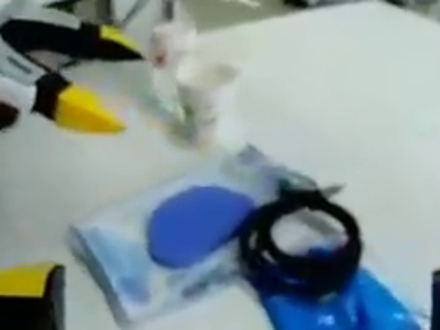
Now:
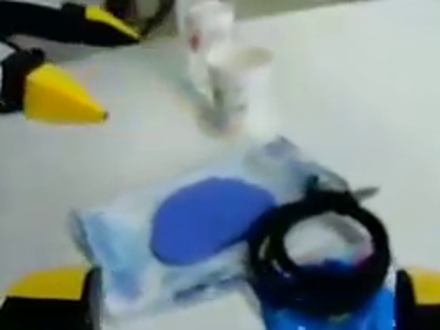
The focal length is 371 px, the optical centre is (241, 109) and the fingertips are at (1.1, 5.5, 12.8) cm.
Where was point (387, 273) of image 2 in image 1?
[360, 258]
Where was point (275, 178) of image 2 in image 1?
[251, 183]
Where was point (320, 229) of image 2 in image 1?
[297, 224]
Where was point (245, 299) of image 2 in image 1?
[243, 291]
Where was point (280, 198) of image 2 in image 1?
[258, 200]
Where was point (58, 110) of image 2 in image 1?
[83, 124]
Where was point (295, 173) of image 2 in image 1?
[269, 178]
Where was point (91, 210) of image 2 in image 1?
[88, 225]
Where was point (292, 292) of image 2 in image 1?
[284, 280]
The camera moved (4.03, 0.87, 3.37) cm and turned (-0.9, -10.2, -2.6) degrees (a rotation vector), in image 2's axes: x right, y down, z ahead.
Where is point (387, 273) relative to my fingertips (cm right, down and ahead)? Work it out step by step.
Same point in image 1: (360, 258)
Lens distortion: too large to triangulate
Depth ≈ 22.2 cm
Right of the camera ≈ 9.9 cm
Down from the camera ≈ 11.2 cm
Offset = (right, down, depth) - fingertips = (9.9, 11.2, 22.2) - (1.1, 5.5, 12.8) = (8.8, 5.7, 9.4) cm
Would closing now pinch that exact spot? no
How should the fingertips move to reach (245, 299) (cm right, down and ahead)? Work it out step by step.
Same point in image 1: (243, 291)
Lens distortion: noticeable, but triangulation still works here
Corrected for the turn = (243, 291) rotated by (0.9, 10.2, 2.6) degrees = (301, 288)
Disparity in x = 301 - 245 = 56 px
Pixels from centre = 301 - 241 = 60 px
Depth = (focal length · move right - pixels from centre · move ahead) / disparity = (371 · 4.03 - 60 · 3.37) / 56 = (1495.13 - 202.2) / 56 = 1292.93 / 56 = 23.1 cm
Right of the camera ≈ 0.3 cm
Down from the camera ≈ 13.0 cm
Offset = (right, down, depth) - fingertips = (0.3, 13.0, 23.1) - (1.1, 5.5, 12.8) = (-0.8, 7.5, 10.3) cm
Would closing now pinch that exact spot? no
